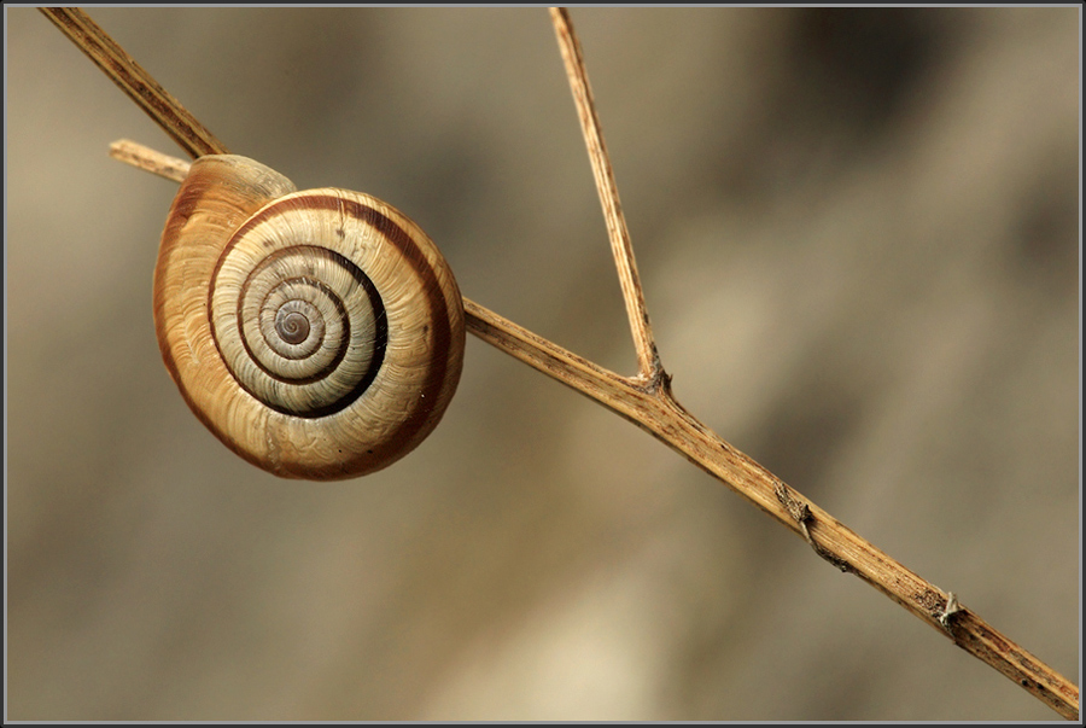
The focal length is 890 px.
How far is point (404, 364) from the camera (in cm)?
4.0
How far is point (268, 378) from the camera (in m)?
0.041
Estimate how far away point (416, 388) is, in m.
0.041
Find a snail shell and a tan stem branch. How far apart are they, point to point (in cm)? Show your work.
Snail shell: pixel (304, 321), depth ≈ 4.0 cm
Tan stem branch: pixel (608, 196), depth ≈ 4.2 cm
Offset in the image plane ≈ 1.5 cm
Depth offset = 4.2 - 4.0 = 0.2 cm
Distance = √(offset in the image plane² + depth offset²) = √(1.5² + 0.2²) = 1.5 cm
